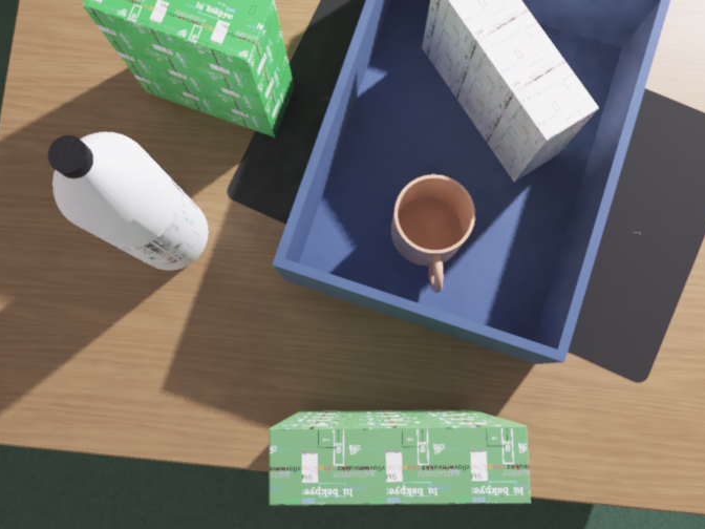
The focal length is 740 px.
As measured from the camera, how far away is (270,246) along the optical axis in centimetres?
85.9

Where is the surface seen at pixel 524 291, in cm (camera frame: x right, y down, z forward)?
(19.5, 3.0, 84.5)

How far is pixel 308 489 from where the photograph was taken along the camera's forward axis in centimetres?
54.2

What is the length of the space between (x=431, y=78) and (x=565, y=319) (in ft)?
1.111

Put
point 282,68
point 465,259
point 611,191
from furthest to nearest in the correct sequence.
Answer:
point 465,259
point 282,68
point 611,191

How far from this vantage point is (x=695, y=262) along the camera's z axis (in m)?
0.851

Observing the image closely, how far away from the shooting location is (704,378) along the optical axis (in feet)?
2.728

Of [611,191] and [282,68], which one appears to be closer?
[611,191]

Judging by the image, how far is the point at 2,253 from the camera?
861mm

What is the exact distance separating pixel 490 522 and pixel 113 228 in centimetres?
127.9

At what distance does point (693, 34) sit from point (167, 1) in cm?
61.8

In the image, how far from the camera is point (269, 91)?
778 millimetres

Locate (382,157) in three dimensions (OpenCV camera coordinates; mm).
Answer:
(35, -126, 871)

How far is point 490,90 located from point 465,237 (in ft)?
0.509

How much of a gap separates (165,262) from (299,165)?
7.71 inches

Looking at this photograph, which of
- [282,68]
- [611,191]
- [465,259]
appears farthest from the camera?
[465,259]

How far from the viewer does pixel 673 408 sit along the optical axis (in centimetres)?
82.7

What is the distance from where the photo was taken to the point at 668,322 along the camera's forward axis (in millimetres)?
841

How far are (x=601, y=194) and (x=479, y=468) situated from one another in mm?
340

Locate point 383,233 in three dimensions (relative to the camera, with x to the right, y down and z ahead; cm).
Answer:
(3.6, -3.6, 85.7)

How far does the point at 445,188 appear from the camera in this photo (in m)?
0.808

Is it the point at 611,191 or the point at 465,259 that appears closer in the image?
the point at 611,191
